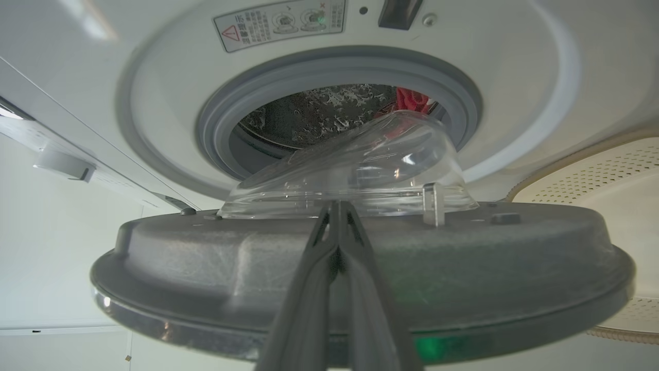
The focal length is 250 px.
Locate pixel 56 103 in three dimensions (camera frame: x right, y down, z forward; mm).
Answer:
(-204, -76, 178)

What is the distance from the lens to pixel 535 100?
20.1cm

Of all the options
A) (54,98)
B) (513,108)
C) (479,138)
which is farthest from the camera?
(479,138)

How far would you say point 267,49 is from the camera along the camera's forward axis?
16.3 cm

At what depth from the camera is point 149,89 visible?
0.188m

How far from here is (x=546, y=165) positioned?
11.88 inches

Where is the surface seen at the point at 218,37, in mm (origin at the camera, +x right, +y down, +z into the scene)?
(-69, -104, 154)

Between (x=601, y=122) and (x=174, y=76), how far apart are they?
0.358 meters

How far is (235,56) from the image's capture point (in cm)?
16.9

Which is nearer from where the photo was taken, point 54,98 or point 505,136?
point 54,98

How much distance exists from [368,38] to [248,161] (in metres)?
0.227

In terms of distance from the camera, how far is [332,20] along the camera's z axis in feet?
0.466

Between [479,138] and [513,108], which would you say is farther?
[479,138]

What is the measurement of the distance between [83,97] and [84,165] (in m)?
0.162

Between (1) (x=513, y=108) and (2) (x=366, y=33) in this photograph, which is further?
(1) (x=513, y=108)

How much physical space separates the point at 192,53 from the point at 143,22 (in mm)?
33

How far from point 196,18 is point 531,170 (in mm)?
389

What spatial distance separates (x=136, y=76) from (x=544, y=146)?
37.8cm

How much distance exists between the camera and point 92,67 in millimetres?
153

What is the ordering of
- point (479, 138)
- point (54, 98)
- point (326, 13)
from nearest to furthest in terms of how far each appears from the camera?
point (326, 13) → point (54, 98) → point (479, 138)

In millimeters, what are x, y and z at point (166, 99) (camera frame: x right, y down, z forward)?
(-131, -86, 201)

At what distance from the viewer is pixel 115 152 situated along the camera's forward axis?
0.854 feet

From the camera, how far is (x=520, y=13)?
0.130 m
